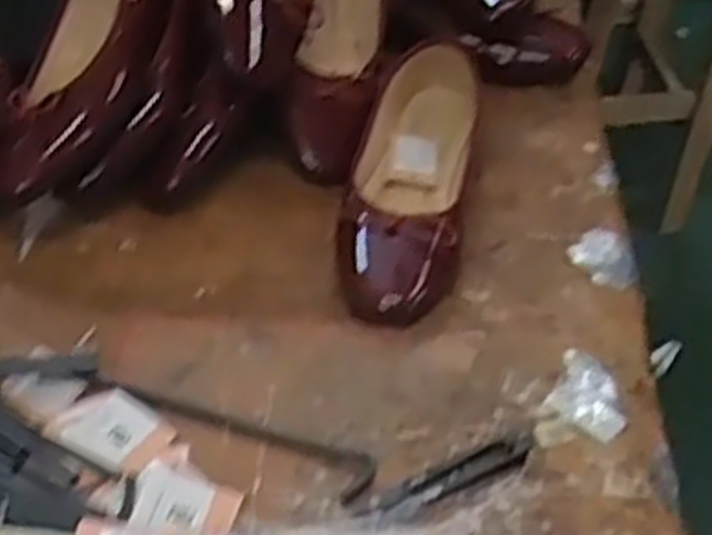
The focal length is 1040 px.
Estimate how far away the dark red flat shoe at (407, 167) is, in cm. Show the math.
Opposite edges: (424, 43), (387, 325)
Physical size across the line of sight ≈ 19.0 cm
Size in the image = √((424 − 387)² + (325 − 43)²) = 284 px
Distance from the camera = focal length × physical size / size in the image = 1040 × 19.0 / 284 = 69.6 cm
